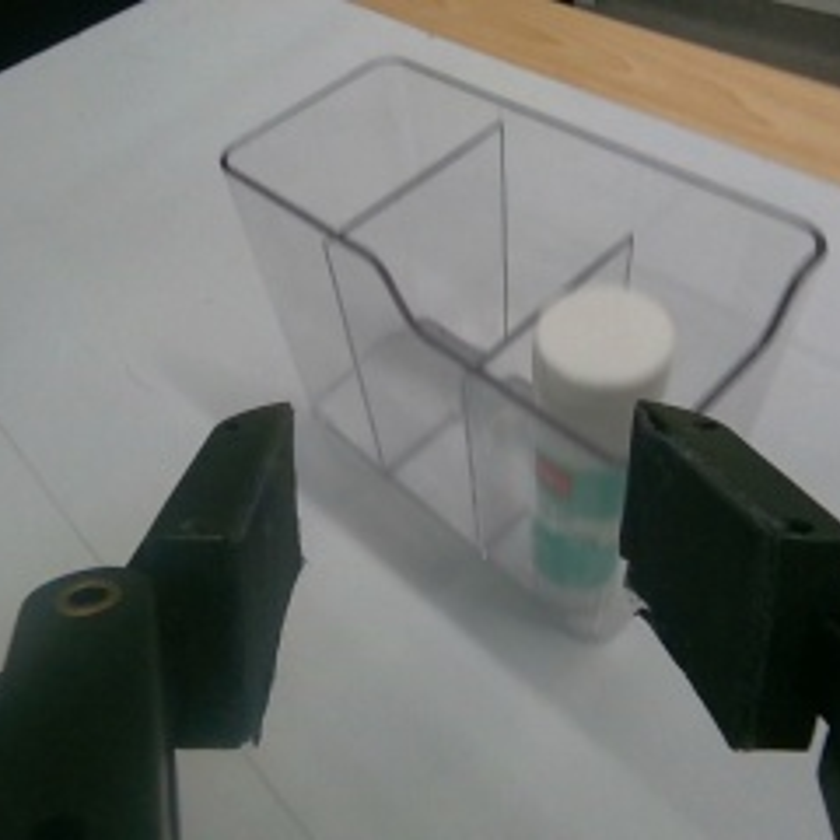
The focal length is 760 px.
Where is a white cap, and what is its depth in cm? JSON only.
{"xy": [603, 334], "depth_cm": 14.3}
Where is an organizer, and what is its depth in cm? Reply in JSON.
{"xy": [435, 204], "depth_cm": 19.6}
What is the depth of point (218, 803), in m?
0.194
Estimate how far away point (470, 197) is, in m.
0.203
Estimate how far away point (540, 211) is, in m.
0.204
